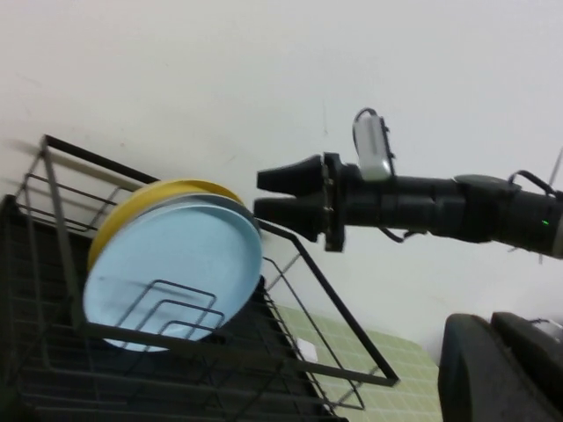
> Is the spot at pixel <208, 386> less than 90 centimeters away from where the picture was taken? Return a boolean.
True
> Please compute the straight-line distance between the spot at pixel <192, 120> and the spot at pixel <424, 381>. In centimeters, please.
approx 69 centimeters
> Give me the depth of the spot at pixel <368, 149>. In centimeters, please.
Around 48 centimeters.
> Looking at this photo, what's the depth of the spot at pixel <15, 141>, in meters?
The spot at pixel <15, 141> sits about 0.65 meters away.
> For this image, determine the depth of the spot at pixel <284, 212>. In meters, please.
I'd estimate 0.54 meters.
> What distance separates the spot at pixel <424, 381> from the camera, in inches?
Roughly 41 inches from the viewpoint.
